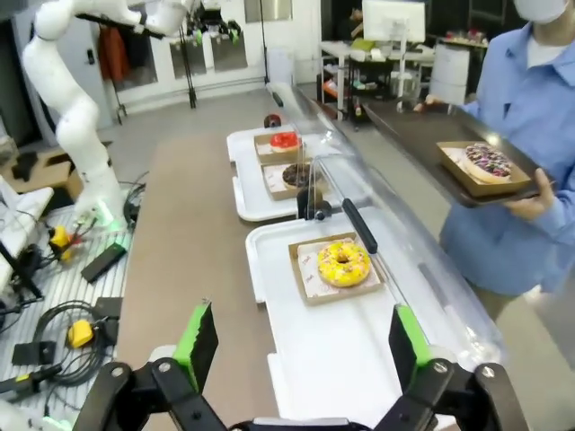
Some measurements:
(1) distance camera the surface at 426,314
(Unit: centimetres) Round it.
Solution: 49 cm.
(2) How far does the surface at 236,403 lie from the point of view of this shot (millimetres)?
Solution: 404 mm.
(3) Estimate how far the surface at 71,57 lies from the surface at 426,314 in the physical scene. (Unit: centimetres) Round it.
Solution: 433 cm.
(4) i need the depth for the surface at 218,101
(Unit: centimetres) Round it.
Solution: 384 cm.
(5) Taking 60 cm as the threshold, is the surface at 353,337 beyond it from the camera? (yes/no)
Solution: No.
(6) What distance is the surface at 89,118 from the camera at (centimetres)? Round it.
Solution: 77 cm.
